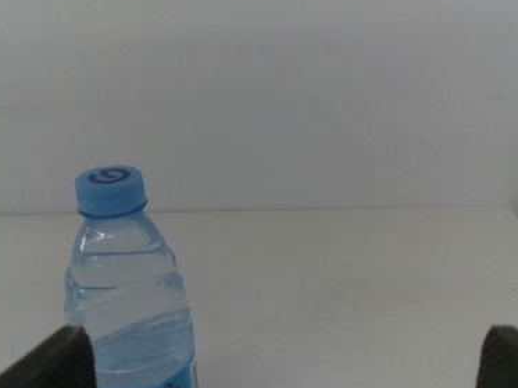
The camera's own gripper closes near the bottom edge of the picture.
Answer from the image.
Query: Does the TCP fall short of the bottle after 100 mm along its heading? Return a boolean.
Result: true
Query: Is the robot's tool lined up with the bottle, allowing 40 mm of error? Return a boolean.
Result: false
